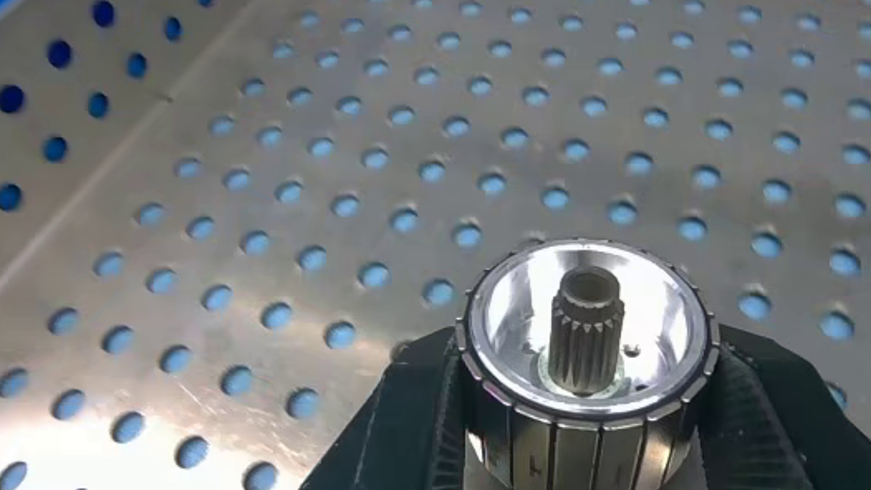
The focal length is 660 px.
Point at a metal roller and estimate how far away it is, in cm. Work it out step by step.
Position in the image: (587, 371)
Edges: (457, 334), (689, 407)
Span in pixels = √((689 - 457)² + (407 - 334)²) = 243 px
Actual span ≈ 3.3 cm
Depth = focal length · actual span / span in pixels = 660 · 3.3 / 243 = 9.0 cm
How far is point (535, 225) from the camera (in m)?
0.157
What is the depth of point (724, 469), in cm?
8.5
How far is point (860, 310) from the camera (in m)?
0.139
